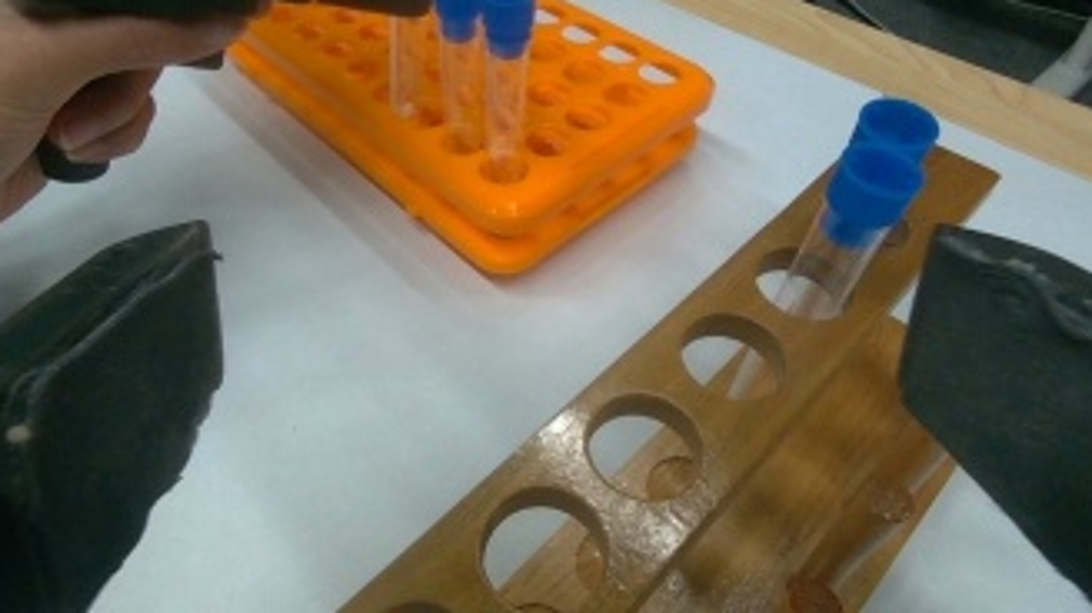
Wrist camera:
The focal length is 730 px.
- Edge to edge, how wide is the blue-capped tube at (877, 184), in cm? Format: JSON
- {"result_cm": 1.4}
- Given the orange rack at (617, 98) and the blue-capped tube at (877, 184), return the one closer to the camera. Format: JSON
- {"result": "blue-capped tube"}
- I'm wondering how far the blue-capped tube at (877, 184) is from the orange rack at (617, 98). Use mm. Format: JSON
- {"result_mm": 163}
